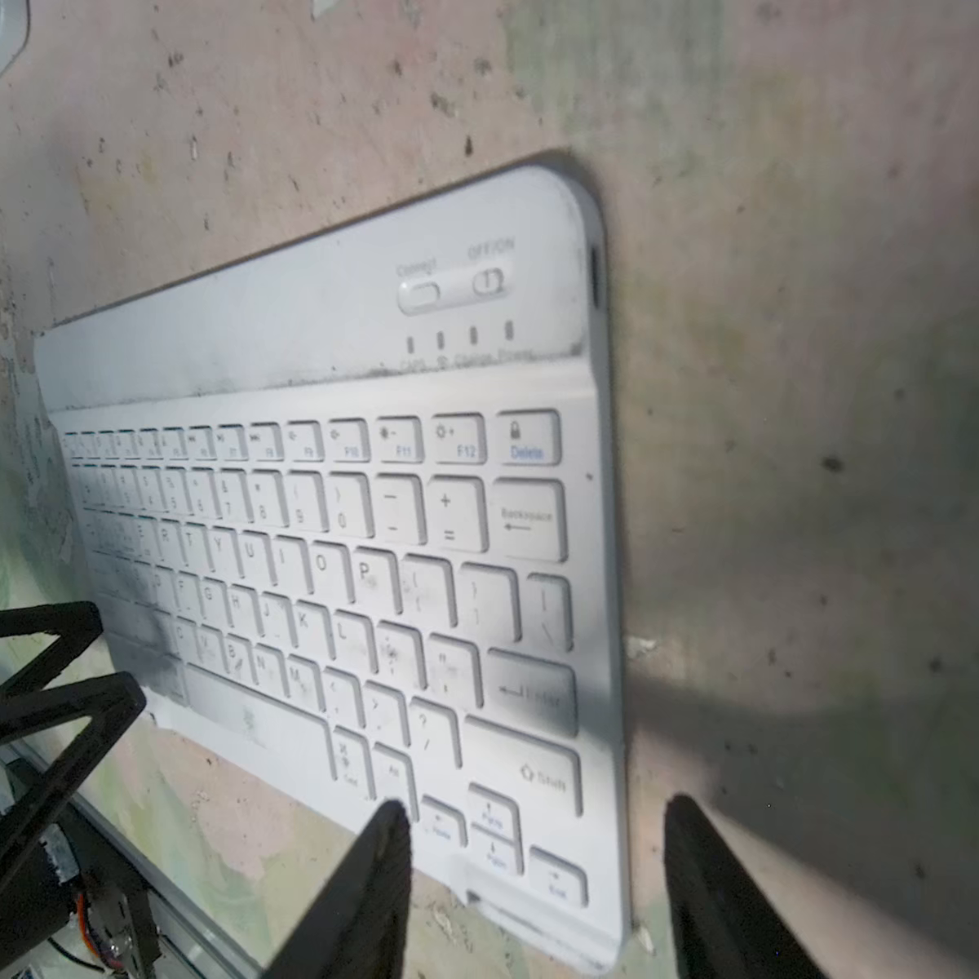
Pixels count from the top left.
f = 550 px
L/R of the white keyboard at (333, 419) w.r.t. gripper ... Left
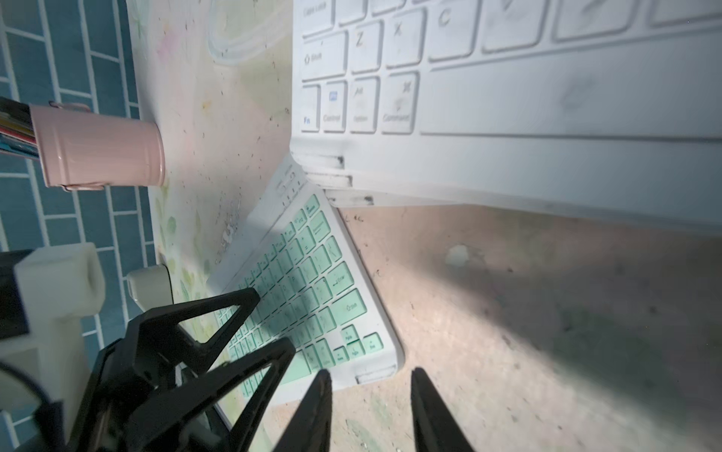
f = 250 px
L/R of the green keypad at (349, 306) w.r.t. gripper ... Left
